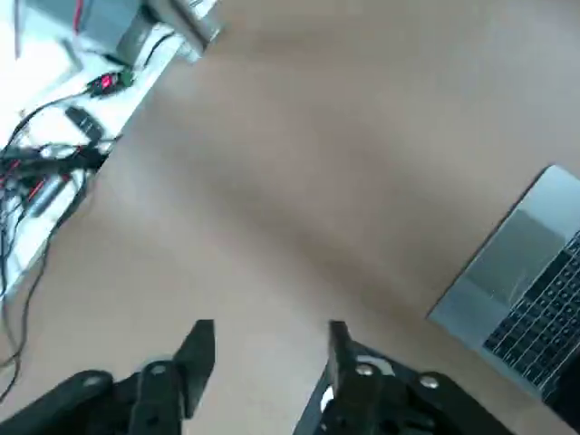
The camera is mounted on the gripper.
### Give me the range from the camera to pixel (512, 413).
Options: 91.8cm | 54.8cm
54.8cm

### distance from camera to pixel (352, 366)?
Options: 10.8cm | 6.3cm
10.8cm

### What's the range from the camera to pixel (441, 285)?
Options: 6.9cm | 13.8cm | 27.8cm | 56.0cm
56.0cm

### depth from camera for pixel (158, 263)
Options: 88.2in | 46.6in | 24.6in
24.6in

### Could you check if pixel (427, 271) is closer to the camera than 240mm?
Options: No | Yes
No

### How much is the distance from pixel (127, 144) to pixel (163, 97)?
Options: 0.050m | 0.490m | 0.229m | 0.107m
0.107m

